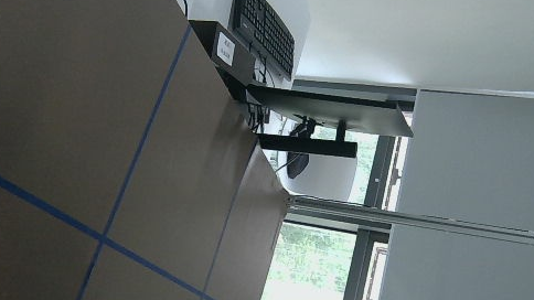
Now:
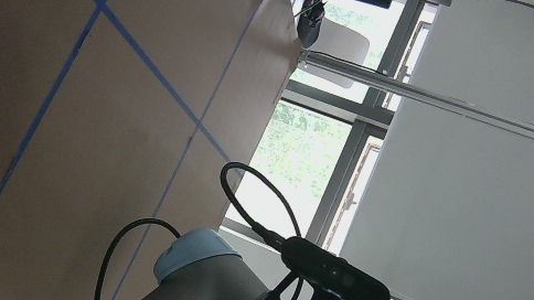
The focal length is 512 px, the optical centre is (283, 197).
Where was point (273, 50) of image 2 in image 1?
[261, 206]
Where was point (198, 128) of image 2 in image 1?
[202, 299]
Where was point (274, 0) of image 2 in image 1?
[254, 168]
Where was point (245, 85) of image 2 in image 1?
[241, 245]
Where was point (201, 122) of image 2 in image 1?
[204, 293]
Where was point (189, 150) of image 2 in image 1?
out of view
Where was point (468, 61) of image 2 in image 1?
[452, 155]
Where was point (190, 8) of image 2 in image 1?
[179, 208]
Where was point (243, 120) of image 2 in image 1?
[245, 274]
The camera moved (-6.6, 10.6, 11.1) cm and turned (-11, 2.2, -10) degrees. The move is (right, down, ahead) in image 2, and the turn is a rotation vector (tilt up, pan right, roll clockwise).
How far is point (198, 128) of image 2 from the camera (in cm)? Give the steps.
Match in image 1: (202, 299)
Lens distortion: small
With the camera's turn undone = (202, 299) rotated by (11, -2.2, 10) degrees = (175, 183)
Disparity in y = 183 - 128 = 55 px
Pixels from centre = 183 - 197 = -14 px
Depth = (focal length · move down - pixels from centre · move ahead) / disparity = (512 · 10.6 - (-14) · 11.1) / 55 = (5427.2 - (-155.4)) / 55 = 5582.6 / 55 = 101.5 cm
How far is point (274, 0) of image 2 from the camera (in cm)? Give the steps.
Match in image 1: (254, 168)
Lens distortion: small
With the camera's turn undone = (254, 168) rotated by (11, -2.2, 10) degrees = (248, 61)
Disparity in y = 61 - 0 = 61 px
Pixels from centre = 61 - 197 = -136 px
Depth = (focal length · move down - pixels from centre · move ahead) / disparity = (512 · 10.6 - (-136) · 11.1) / 61 = (5427.2 - (-1509.6)) / 61 = 6936.8 / 61 = 113.7 cm
